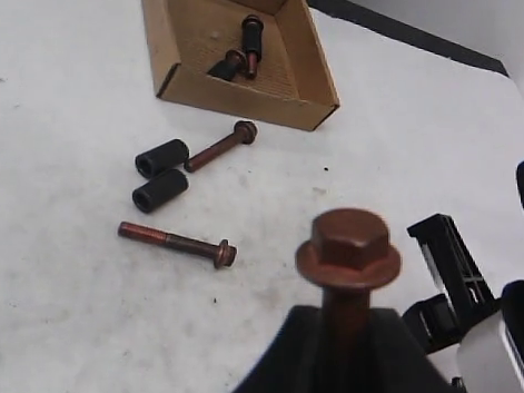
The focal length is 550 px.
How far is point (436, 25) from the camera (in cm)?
104.4
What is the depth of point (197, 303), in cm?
34.8
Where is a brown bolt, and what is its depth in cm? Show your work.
Position in the image: (221, 253)
Edge pixels: (119, 235), (235, 257)
Span in pixels = sqrt((235 - 119)^2 + (257 - 235)^2) = 118 px
True span: about 7.3 cm
Distance = focal length * true span / span in pixels = 550 * 7.3 / 118 = 34.0 cm
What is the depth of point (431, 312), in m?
0.254
